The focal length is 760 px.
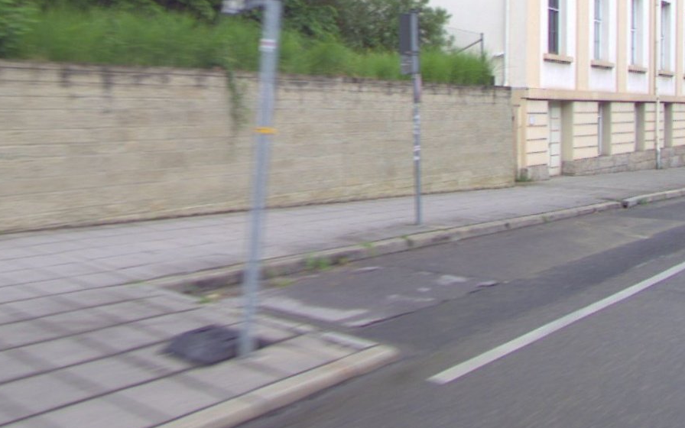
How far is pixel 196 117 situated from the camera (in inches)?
446

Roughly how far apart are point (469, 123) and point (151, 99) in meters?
10.4

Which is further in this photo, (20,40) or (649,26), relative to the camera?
(649,26)

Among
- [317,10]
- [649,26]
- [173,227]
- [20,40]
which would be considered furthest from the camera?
[649,26]

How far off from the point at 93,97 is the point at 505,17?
55.7 feet

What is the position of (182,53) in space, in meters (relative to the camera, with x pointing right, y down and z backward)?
(-2.51, -2.44, -11.69)

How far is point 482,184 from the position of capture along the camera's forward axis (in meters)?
20.0

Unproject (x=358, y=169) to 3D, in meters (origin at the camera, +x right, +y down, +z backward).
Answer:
(0.29, -0.85, -15.34)

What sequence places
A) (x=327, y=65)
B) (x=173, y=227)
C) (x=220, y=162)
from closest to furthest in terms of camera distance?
1. (x=173, y=227)
2. (x=220, y=162)
3. (x=327, y=65)

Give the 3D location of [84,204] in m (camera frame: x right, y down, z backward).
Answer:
(-3.41, -0.09, -9.72)

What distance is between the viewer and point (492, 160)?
67.3 feet

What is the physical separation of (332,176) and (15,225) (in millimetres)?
6962

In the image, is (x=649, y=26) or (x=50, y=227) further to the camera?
(x=649, y=26)

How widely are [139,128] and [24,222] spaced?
2.26 metres

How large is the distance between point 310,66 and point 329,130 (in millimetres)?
1345

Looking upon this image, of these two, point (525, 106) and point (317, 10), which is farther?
point (525, 106)

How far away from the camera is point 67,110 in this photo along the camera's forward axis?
31.0ft

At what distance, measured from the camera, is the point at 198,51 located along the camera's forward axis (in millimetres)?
12037

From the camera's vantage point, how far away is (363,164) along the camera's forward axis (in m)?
15.5

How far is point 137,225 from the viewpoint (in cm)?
1003

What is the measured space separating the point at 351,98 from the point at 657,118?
77.8 ft

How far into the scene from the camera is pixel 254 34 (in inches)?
610

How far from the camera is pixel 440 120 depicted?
18.1 meters
